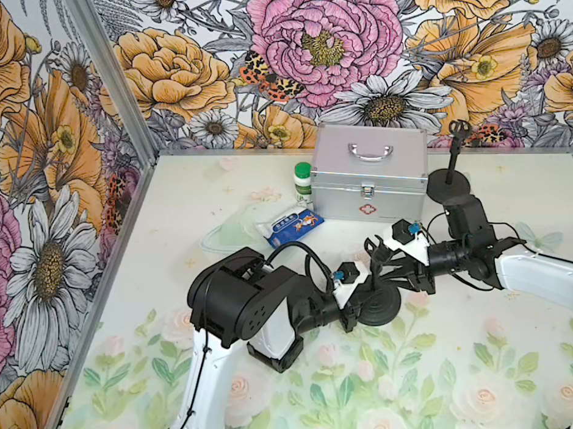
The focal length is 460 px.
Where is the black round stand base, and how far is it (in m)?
(437, 186), 1.157 m
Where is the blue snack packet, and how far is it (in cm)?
(289, 230), 104.2 cm
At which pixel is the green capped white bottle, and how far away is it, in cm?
(301, 176), 105.6 cm
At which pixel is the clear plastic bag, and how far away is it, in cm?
(245, 230), 107.6 cm
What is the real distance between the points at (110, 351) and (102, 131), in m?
0.485
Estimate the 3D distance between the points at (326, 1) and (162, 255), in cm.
66.3
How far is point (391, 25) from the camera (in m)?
0.999
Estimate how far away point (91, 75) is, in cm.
100.7
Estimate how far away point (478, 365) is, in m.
0.876
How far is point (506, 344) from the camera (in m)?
0.903
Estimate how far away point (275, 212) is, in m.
1.105
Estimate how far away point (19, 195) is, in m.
0.784
